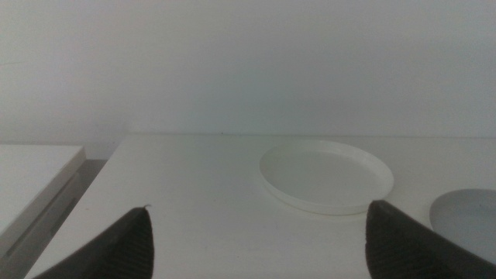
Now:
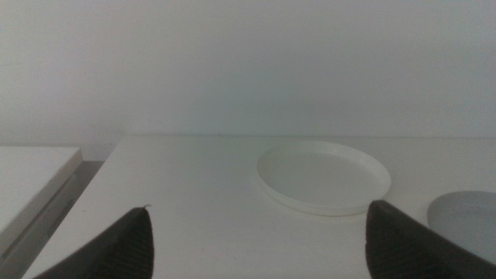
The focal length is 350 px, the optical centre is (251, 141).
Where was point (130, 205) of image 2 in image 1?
[131, 205]
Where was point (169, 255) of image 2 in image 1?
[171, 254]
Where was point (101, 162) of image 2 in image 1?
[104, 160]
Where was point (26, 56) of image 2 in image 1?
[29, 55]
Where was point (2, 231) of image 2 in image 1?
[6, 229]
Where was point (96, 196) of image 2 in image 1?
[99, 195]
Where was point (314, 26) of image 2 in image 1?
[316, 25]
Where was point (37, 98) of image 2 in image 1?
[40, 96]
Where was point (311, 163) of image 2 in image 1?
[314, 161]
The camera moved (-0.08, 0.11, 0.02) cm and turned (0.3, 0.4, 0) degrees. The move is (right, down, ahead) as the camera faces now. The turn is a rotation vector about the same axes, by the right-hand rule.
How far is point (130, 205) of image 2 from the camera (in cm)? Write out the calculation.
Match in image 1: (131, 205)
Lens distortion: small
Corrected for the turn = (131, 205) rotated by (-0.3, -0.4, 0) degrees = (128, 207)
Disparity in x = 128 - 130 = -2 px, too small to triangulate
Estimated depth ≈ 43.5 cm
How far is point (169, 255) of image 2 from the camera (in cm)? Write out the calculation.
Match in image 1: (171, 254)
Lens distortion: small
Corrected for the turn = (171, 254) rotated by (-0.3, -0.4, 0) degrees = (168, 256)
Disparity in x = 168 - 169 = -1 px, too small to triangulate
Estimated depth ≈ 36.0 cm
